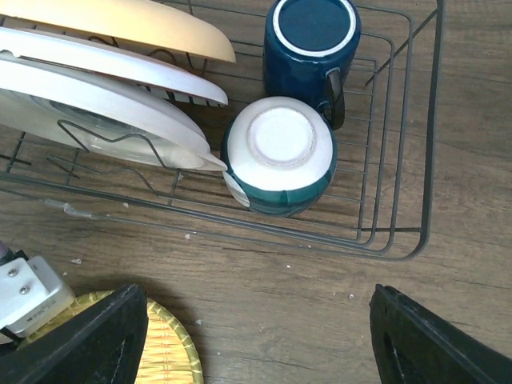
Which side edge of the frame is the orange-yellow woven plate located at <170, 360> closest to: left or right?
left
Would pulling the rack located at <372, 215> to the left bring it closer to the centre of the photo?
yes
